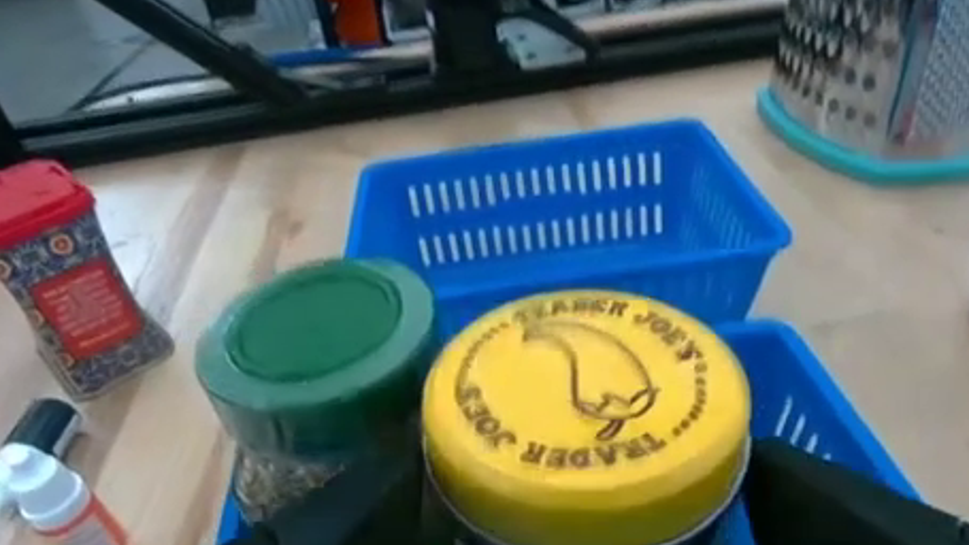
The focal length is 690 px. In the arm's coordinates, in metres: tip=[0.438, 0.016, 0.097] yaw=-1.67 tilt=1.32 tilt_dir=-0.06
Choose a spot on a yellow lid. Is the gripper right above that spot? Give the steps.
Yellow lid: at (586, 416)
Spot straight below the gripper: (583, 468)
Offset right in the picture: about 0.001 m
Offset up in the picture: about -0.005 m, ignoring height (the point only appears above the landing spot because of the viewpoint)
Picture right, in the arm's axes = (cos(yaw), sin(yaw)) = (cos(-1.67), sin(-1.67)) = (-0.099, -0.995)
Picture up, in the arm's axes = (-sin(yaw), cos(yaw)) = (0.995, -0.099)
Move = offset right * picture right + offset up * picture up = 0.001 * (-0.099, -0.995) + (-0.005) * (0.995, -0.099) = (-0.005, -0.001) m
Goal = tip + move = (0.438, 0.016) + (-0.005, -0.001) = (0.433, 0.015) m
Distance to move = sqrt((-0.005)^2 + (-0.001)^2) = 0.005 m
Lined up (within 0.02 m)? 0.005 < 0.02, so yes
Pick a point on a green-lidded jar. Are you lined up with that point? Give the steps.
Green-lidded jar: at (316, 343)
Spot straight below the gripper: (583, 468)
Offset right in the picture: about -0.044 m
Offset up in the picture: about 0.022 m
Picture right, in the arm's axes = (cos(yaw), sin(yaw)) = (cos(-1.67), sin(-1.67)) = (-0.099, -0.995)
Picture up, in the arm's axes = (-sin(yaw), cos(yaw)) = (0.995, -0.099)
Move = offset right * picture right + offset up * picture up = -0.044 * (-0.099, -0.995) + 0.022 * (0.995, -0.099) = (0.026, 0.042) m
Goal = tip + move = (0.438, 0.016) + (0.026, 0.042) = (0.464, 0.058) m
Distance to move = sqrt(0.026^2 + 0.042^2) = 0.049 m
Lined up (within 0.02 m)? 0.049 >= 0.02, so no
